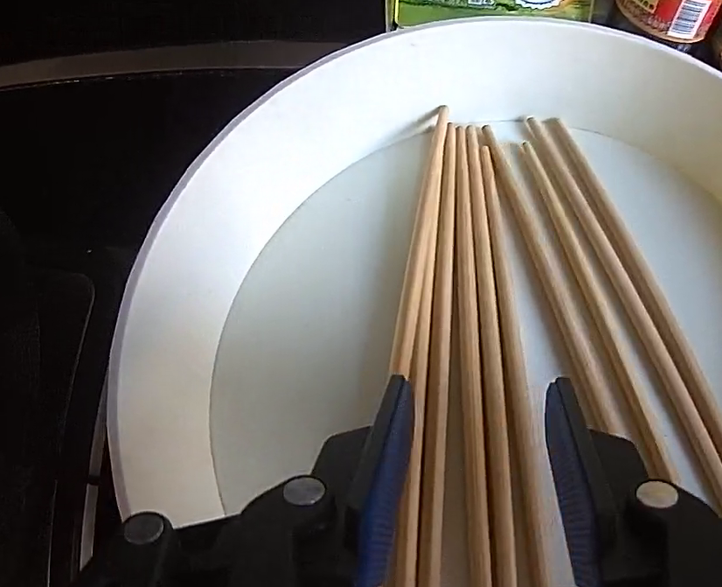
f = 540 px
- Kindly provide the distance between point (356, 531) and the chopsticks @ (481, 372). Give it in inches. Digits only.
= 4.9
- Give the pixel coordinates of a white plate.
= (175, 302)
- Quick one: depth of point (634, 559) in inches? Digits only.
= 2.5
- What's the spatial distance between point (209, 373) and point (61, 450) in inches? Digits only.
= 3.7
